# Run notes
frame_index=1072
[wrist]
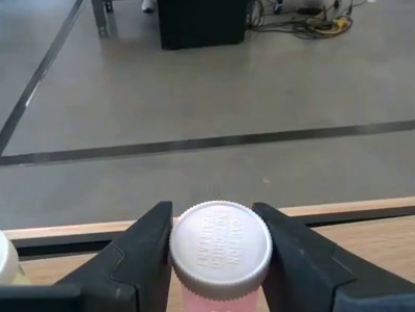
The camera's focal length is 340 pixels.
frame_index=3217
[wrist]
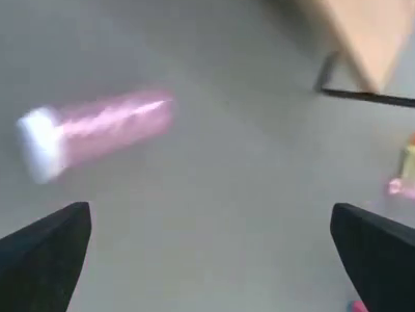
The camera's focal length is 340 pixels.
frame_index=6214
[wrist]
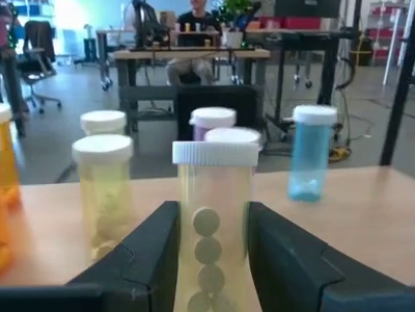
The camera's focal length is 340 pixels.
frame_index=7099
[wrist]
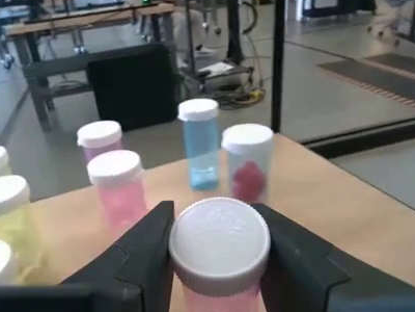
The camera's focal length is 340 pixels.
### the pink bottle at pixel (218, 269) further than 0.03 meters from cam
yes

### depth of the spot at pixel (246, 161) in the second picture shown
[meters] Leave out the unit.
0.22

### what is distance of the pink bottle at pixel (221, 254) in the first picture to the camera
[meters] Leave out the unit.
0.08

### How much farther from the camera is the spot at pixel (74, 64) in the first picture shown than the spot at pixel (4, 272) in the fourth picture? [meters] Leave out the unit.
2.12

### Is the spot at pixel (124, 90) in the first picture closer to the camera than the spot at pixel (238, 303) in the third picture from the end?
no

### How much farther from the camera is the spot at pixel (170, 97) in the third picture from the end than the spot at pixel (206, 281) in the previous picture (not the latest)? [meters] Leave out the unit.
0.07

